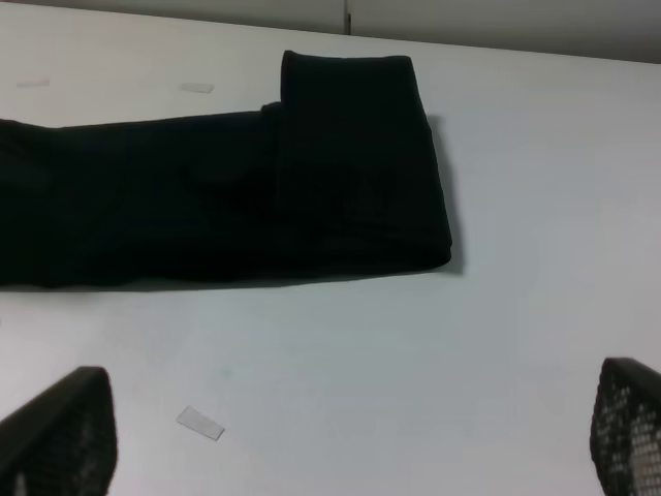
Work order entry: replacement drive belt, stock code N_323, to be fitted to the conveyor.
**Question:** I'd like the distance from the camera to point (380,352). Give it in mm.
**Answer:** Around 428 mm

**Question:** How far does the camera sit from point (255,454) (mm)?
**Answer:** Around 383 mm

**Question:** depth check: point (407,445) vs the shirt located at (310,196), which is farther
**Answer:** The shirt located at (310,196)

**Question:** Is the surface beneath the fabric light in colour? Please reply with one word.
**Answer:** Yes

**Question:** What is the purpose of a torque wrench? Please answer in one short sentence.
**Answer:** It tightens a fastener to a specified torque.

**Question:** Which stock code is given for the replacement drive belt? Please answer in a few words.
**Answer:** Stock code N_323

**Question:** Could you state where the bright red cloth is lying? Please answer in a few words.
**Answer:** The cloth is black, on a white surface.

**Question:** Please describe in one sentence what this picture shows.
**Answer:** A piece of black fabric, partly folded over, lies on a white surface with a few small pieces of tape, and dark gripper parts appear at the lower corners.

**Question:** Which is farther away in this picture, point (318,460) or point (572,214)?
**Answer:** Point (572,214)

